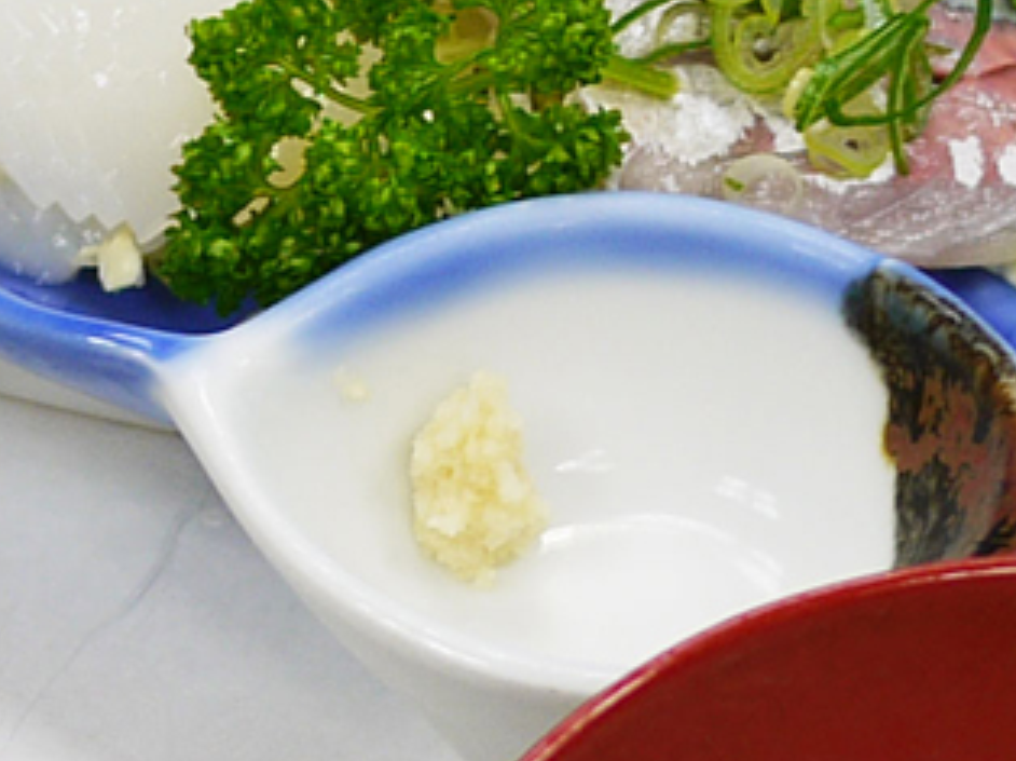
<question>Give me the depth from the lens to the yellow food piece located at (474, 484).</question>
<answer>Maybe 27.7 cm.</answer>
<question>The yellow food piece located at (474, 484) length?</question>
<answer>1.9 cm, roughly.</answer>
